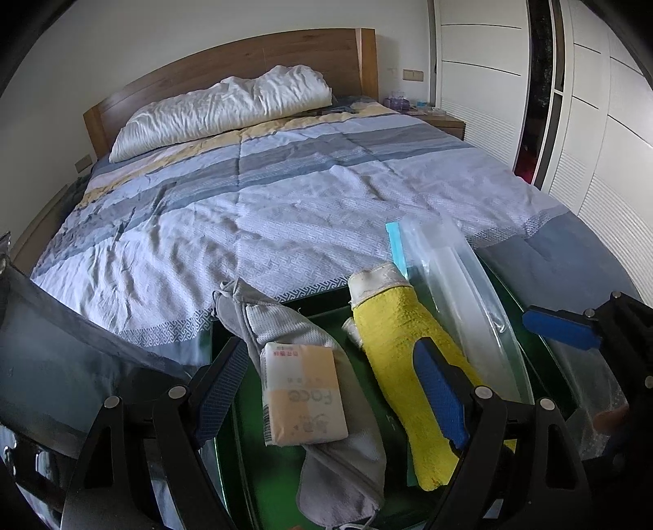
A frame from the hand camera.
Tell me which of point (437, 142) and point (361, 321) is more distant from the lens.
point (437, 142)
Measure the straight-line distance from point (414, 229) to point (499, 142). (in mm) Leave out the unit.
1350
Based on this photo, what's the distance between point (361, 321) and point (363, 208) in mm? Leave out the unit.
222
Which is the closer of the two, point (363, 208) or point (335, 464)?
point (335, 464)
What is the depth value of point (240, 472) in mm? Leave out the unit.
152
